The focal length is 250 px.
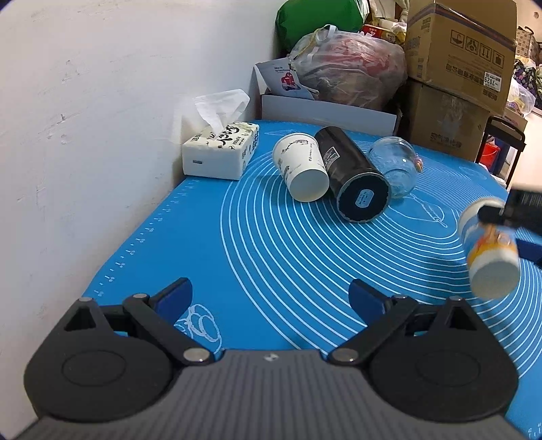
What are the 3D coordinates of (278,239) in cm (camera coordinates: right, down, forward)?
(0.7, 1.9, 26.3)

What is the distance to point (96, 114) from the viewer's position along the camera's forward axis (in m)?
0.18

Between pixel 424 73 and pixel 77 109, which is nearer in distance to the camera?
pixel 77 109

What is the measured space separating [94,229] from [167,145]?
0.16 metres

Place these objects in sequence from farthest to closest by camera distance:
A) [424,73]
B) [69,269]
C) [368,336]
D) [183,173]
[424,73], [183,173], [69,269], [368,336]

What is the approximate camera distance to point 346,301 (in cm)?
20.2

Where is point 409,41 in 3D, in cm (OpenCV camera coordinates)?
(44.8, -58.6, 57.5)

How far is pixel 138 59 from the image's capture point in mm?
213

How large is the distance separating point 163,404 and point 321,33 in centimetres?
81.4

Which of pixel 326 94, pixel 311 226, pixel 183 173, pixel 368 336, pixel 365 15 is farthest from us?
pixel 365 15

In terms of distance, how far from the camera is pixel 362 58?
1.823 ft

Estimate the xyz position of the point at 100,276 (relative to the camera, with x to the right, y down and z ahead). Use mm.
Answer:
(-168, 54, 203)

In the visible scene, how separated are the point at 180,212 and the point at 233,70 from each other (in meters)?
0.36

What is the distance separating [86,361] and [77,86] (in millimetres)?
225

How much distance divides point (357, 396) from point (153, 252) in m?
0.24

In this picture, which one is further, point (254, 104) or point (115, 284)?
point (254, 104)

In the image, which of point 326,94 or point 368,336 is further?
point 326,94

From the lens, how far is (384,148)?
0.32m

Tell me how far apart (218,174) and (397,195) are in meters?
0.26

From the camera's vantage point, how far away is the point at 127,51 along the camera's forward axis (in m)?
0.19

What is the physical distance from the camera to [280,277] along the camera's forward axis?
221 mm

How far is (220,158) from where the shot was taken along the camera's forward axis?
338 millimetres

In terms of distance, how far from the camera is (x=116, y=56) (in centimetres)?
18.1
